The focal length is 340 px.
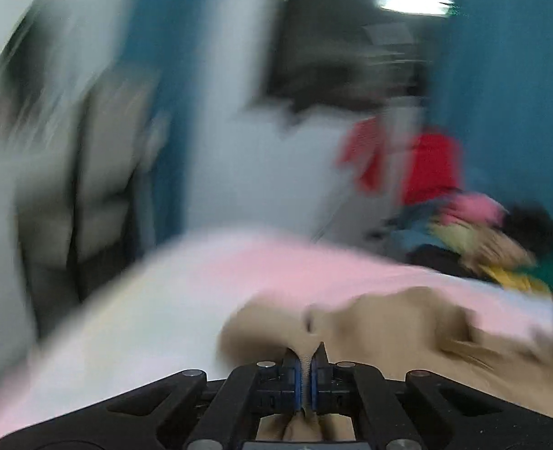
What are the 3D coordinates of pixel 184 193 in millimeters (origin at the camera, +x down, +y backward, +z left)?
(-156, -1594, 441)

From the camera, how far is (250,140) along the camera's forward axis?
1.498 metres

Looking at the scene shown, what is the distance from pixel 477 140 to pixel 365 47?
643 millimetres

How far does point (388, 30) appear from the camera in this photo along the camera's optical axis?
770 millimetres

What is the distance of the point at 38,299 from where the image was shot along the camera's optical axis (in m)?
1.279

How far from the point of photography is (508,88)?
3.411ft

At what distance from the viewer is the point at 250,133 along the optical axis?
4.897ft

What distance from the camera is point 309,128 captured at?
141.1 centimetres

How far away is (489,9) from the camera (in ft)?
3.151

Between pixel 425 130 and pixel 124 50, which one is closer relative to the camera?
pixel 425 130

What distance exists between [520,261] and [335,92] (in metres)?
1.031

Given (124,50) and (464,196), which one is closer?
(464,196)

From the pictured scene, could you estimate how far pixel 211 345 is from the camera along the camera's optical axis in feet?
0.720

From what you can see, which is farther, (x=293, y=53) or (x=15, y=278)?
(x=293, y=53)

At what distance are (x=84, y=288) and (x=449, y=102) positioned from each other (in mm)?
1457

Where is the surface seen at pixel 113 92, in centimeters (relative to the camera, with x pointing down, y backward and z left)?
(-41.2, -89.5, 49.7)

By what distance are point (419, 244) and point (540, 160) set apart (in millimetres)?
701

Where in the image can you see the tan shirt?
(394, 329)
